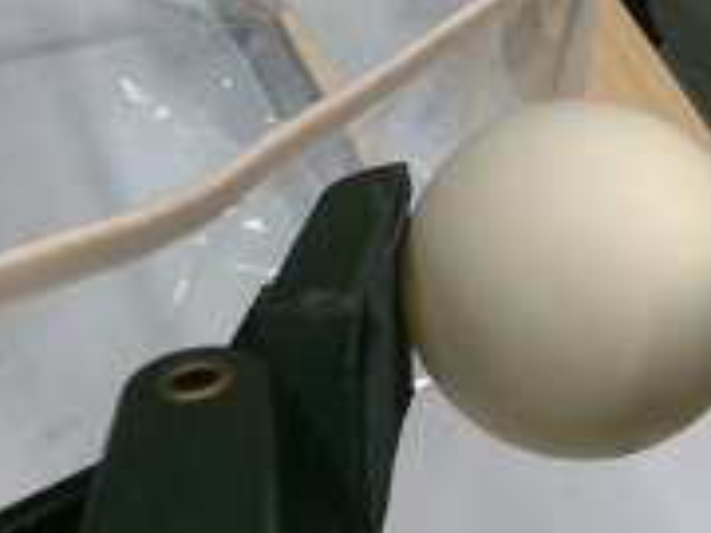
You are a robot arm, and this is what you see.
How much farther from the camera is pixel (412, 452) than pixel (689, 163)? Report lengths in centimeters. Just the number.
26.4
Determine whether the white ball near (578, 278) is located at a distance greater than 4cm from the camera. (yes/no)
yes
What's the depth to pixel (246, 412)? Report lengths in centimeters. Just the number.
6.8
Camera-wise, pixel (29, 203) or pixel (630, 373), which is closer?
pixel (630, 373)
